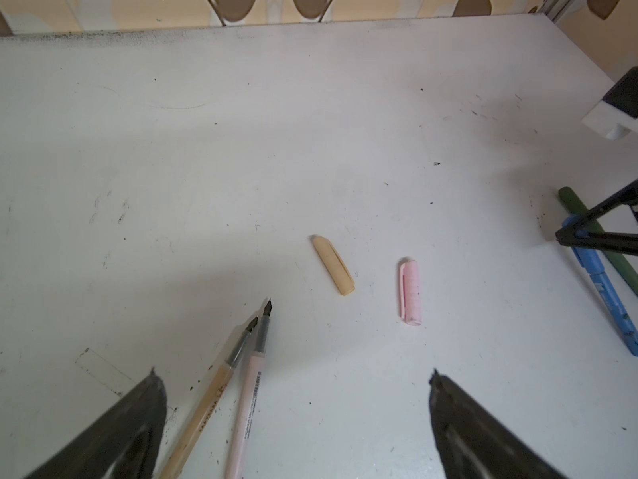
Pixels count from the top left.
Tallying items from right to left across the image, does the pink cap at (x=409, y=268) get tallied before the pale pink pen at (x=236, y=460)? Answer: yes
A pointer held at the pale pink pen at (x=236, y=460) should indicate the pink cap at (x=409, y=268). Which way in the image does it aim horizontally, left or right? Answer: right
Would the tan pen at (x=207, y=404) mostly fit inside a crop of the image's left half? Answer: yes
